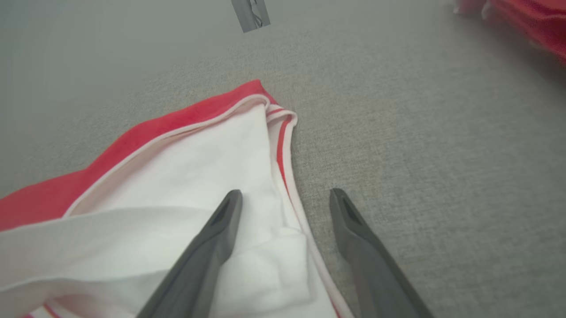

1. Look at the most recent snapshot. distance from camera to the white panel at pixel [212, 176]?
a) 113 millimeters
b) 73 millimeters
a) 113 millimeters
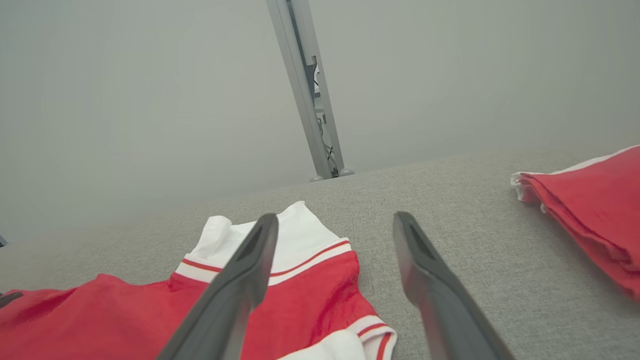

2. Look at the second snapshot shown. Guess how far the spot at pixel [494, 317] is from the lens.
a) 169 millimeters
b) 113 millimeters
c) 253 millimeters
a) 169 millimeters
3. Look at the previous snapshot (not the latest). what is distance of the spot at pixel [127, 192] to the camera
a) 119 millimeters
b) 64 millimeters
a) 119 millimeters
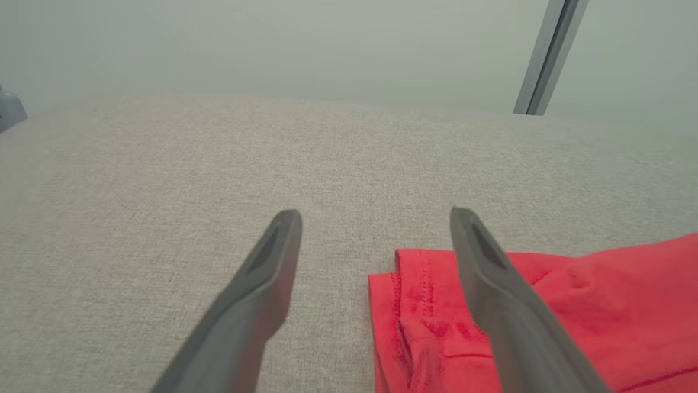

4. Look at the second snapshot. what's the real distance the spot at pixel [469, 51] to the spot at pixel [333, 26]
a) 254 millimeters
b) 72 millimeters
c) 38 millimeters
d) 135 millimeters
a) 254 millimeters
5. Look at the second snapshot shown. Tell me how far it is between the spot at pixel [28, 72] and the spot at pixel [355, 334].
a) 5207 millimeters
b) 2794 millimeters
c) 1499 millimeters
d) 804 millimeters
d) 804 millimeters
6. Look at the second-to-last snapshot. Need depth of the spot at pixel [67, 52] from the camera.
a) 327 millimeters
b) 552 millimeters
b) 552 millimeters
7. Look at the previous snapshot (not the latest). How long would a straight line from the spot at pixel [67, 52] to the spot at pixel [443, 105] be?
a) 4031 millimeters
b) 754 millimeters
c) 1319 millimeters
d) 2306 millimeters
b) 754 millimeters
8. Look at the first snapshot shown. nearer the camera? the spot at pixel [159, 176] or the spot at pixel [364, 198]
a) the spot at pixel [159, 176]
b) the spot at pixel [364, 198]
b) the spot at pixel [364, 198]
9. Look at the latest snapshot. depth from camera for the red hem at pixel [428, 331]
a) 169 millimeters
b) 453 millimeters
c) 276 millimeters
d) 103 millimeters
a) 169 millimeters
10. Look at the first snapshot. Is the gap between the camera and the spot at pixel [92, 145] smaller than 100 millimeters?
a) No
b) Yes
a) No
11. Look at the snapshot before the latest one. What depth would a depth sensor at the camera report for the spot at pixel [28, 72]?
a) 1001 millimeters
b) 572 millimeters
b) 572 millimeters
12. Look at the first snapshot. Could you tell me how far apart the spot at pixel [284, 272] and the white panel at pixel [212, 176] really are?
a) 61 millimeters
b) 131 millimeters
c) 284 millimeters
a) 61 millimeters
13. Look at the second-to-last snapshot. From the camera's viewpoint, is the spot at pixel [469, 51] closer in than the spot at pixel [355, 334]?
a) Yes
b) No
b) No
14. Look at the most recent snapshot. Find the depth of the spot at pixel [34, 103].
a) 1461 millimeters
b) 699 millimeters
b) 699 millimeters
